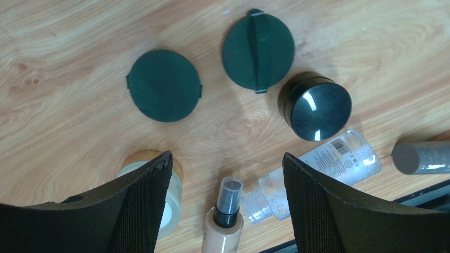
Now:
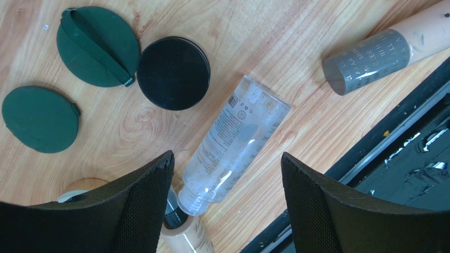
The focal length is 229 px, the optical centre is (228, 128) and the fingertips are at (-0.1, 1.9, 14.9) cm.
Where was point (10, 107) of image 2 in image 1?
[147, 63]
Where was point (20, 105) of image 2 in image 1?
[157, 66]
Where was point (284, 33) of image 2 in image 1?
[389, 110]
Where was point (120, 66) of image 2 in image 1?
[268, 77]
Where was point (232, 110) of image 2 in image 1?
[340, 156]
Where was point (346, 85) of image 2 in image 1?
[417, 170]
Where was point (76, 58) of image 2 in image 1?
[237, 52]
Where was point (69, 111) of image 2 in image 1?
[196, 91]
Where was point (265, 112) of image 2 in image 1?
[366, 169]
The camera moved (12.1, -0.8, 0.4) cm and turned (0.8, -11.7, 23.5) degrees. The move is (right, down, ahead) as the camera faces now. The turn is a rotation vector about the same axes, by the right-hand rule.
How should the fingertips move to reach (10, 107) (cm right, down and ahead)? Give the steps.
Match in image 1: (147, 63)
Lens distortion: small
Corrected for the turn = (147, 63) rotated by (-0.8, 11.7, -23.5) degrees = (179, 96)
Parallax in x = 179 − 10 = 169 px
Pixels from centre = 179 − 228 = -49 px
Depth = (focal length × move right − pixels from centre × move ahead) / parallax = (229 × 12.1 − (-49) × 0.4) / 169 = (2770.9 − (-19.6)) / 169 = 2790.5 / 169 = 16.5 cm
Right of the camera ≈ -15.9 cm
Down from the camera ≈ -1.6 cm
From the fingertips = (right, down, depth) − fingertips = (-15.9, -1.6, 16.5) − (-0.1, 1.9, 14.9) = (-15.8, -3.5, 1.6) cm
Between the fingers? no
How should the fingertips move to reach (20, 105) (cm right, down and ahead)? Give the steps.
Match in image 1: (157, 66)
Lens distortion: small
Corrected for the turn = (157, 66) rotated by (-0.8, 11.7, -23.5) degrees = (188, 95)
Parallax in x = 188 − 20 = 168 px
Pixels from centre = 188 − 228 = -40 px
Depth = (focal length × move right − pixels from centre × move ahead) / parallax = (229 × 12.1 − (-40) × 0.4) / 168 = (2770.9 − (-16)) / 168 = 2786.9 / 168 = 16.6 cm
Right of the camera = (x − centre x) × depth / focal length = (20 − 228) × 16.6 / 229 = -15.1 cm
Down from the camera = (y − centre y) × depth / focal length = (105 − 128) × 16.6 / 229 = -1.7 cm
From the fingertips = (right, down, depth) − fingertips = (-15.1, -1.7, 16.6) − (-0.1, 1.9, 14.9) = (-15.0, -3.6, 1.7) cm
Between the fingers? no
